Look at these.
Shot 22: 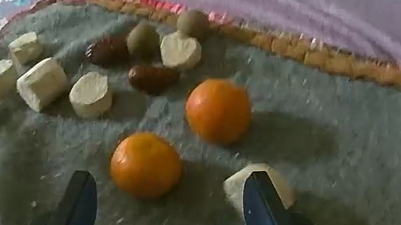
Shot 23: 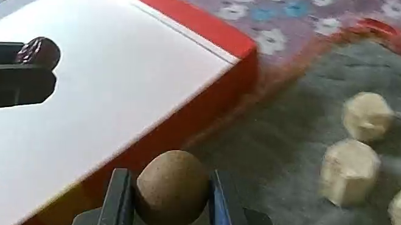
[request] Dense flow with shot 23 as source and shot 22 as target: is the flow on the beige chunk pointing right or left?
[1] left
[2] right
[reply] 1
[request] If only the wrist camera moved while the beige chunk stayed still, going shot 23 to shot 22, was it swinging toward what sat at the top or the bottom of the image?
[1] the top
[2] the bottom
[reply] 2
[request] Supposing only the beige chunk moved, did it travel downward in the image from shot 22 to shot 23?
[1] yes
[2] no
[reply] 1
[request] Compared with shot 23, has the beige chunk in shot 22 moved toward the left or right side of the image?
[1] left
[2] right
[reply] 1
